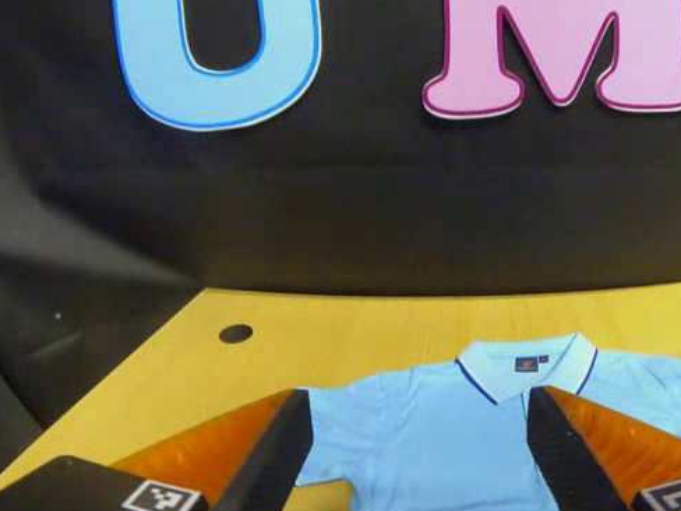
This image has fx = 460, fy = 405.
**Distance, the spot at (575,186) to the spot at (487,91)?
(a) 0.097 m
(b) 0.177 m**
(b) 0.177 m

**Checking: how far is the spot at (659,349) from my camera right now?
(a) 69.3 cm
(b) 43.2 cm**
(b) 43.2 cm

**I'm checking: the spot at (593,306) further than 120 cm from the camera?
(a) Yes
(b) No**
(b) No

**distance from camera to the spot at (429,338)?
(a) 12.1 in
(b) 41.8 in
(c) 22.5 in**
(c) 22.5 in

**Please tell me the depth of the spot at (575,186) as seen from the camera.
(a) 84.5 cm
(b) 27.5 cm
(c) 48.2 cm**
(c) 48.2 cm

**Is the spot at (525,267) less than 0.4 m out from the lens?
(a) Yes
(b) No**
(b) No

